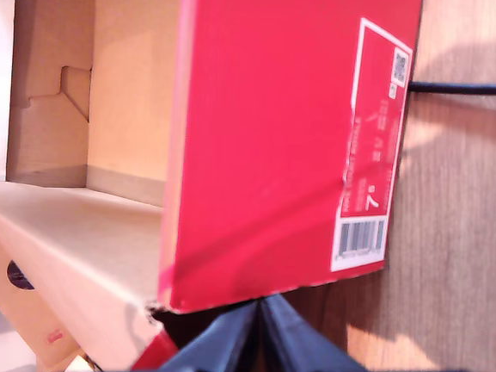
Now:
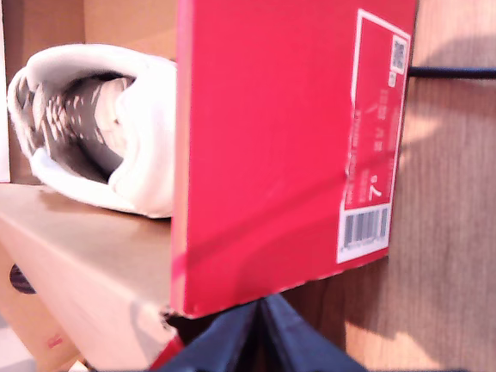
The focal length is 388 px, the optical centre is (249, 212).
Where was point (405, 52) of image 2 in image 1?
[406, 65]
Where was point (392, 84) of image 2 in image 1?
[392, 96]
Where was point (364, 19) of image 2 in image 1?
[366, 28]
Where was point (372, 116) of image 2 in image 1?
[372, 125]
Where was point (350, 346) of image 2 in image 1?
[351, 352]
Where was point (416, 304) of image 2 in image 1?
[417, 311]
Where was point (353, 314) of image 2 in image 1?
[355, 321]
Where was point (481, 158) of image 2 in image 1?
[481, 167]
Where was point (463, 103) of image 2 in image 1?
[463, 113]
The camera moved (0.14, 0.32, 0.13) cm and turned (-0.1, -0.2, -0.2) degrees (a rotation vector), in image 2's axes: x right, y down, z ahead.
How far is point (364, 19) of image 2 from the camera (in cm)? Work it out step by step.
In image 1: (366, 28)
Lens distortion: small
With the camera's turn undone = (366, 28) rotated by (0.1, 0.2, 0.2) degrees = (368, 27)
Shift in y = 27 − 19 = 8 px, too small to triangulate
Depth ≈ 12.5 cm
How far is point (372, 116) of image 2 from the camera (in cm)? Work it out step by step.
In image 1: (372, 125)
Lens distortion: small
With the camera's turn undone = (372, 125) rotated by (0.1, 0.2, 0.2) degrees = (374, 125)
Shift in y = 125 − 116 = 9 px, too small to triangulate
Depth ≈ 14.1 cm
